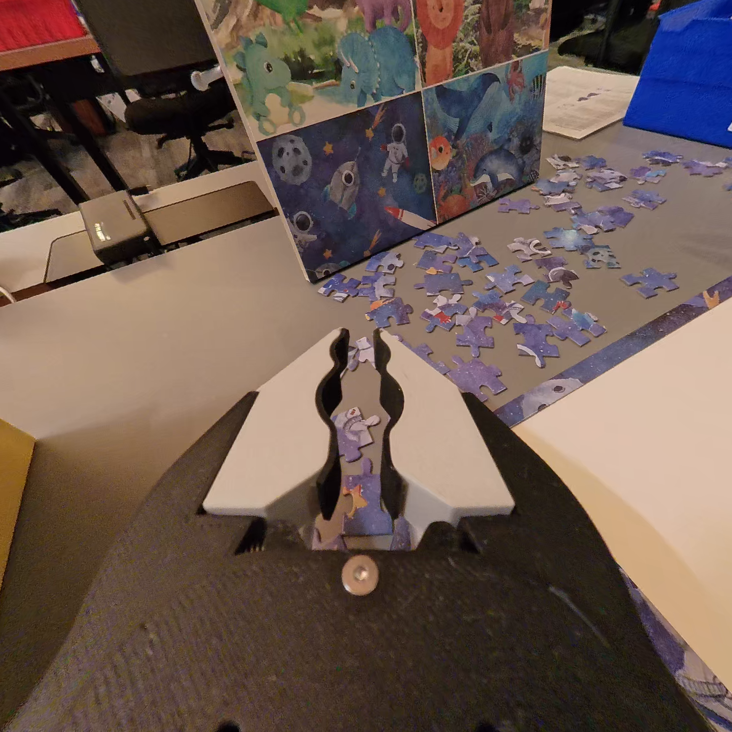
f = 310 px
The distance between the lens and pixel (x=406, y=508) is 7.3 cm.
The estimated depth of pixel (x=589, y=323) from the camera is 23.3 cm.
The distance from the camera to pixel (x=76, y=122) is 124.1 cm.
Of pixel (x=397, y=4) and pixel (x=622, y=650), the shallower in depth is pixel (x=622, y=650).
Between pixel (x=18, y=88) and pixel (x=367, y=31), the lens is nearest to pixel (x=367, y=31).
Between pixel (x=397, y=4) and pixel (x=18, y=88), the distance is 342.8 cm.
The distance from pixel (x=76, y=122) to pixel (x=622, y=650) is 198.5 cm.
The straight-line distance between pixel (x=406, y=508) and pixel (x=589, y=323) is 23.5 cm.
